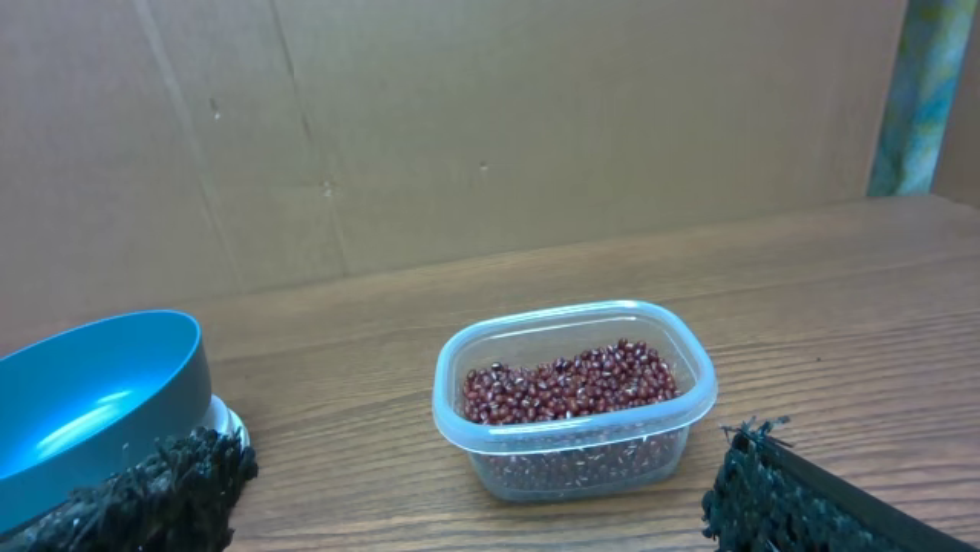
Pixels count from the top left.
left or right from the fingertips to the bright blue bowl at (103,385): Left.
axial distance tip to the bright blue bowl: 0.23 metres.
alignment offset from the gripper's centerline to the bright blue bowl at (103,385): 0.29 metres left and 0.16 metres down.
